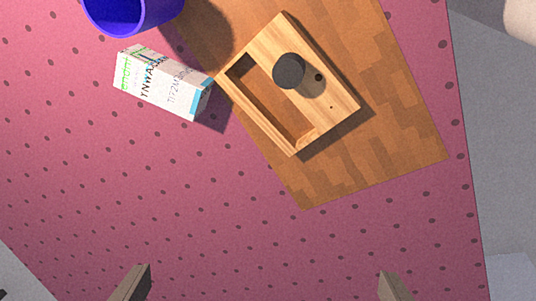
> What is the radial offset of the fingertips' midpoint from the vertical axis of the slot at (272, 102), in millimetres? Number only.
96
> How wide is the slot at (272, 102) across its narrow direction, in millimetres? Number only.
48
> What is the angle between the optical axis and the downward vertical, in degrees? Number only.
32
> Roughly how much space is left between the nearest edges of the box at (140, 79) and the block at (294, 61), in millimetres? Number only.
11
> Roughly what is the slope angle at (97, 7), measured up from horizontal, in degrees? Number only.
90
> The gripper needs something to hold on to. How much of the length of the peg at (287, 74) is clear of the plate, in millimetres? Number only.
33
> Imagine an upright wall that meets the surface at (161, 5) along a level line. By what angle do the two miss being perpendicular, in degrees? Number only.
89
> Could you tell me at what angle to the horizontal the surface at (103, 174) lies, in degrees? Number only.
0
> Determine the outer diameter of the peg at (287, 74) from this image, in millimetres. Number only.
41
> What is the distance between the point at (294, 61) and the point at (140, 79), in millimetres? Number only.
226
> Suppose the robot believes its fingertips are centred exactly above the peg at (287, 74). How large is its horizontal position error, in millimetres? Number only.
42
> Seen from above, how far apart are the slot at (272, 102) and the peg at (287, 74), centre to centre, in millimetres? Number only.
60
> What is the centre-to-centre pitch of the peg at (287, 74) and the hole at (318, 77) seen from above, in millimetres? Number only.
40
